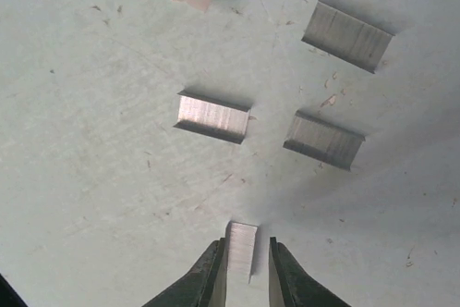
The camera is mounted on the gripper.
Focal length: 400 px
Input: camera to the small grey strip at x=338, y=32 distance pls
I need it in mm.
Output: 128
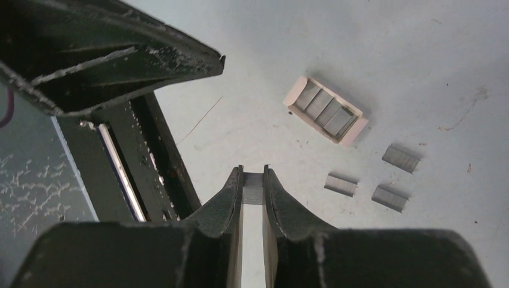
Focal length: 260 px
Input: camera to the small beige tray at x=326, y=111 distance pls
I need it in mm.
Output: 223
